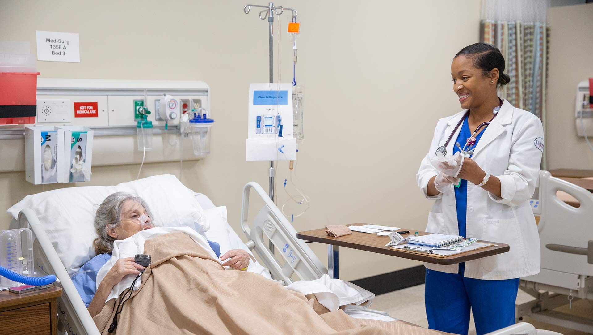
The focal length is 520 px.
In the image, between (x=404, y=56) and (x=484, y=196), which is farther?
(x=404, y=56)

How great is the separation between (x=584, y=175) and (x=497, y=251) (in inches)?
100.0

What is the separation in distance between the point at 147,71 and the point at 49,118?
1.84 ft

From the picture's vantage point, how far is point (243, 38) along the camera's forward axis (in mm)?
3100

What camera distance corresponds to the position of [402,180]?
3.93m

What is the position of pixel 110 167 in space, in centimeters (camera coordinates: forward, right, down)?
(272, -97, 0)

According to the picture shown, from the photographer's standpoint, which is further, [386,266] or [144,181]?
[386,266]

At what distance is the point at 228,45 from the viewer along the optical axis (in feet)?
10.00

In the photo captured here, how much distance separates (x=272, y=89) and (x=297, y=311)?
129 cm

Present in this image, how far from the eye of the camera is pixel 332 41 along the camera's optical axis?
11.4 ft

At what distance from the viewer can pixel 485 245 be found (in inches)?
71.8

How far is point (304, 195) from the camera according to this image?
3424 millimetres

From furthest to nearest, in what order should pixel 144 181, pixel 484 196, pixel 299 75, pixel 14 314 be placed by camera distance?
pixel 299 75 → pixel 144 181 → pixel 484 196 → pixel 14 314

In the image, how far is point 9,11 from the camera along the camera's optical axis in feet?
7.82

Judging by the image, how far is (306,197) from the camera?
3.43 m

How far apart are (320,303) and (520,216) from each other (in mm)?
837

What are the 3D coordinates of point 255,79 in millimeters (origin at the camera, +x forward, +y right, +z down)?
(3174, -248, -539)

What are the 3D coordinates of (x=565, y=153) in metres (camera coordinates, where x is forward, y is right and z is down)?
(4.42, 2.29, -0.12)

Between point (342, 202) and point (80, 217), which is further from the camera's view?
point (342, 202)

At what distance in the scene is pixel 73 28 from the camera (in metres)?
2.55

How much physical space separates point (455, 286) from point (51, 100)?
199 cm

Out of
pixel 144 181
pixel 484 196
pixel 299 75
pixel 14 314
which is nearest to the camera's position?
pixel 14 314

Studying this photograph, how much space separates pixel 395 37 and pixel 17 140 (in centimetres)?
256
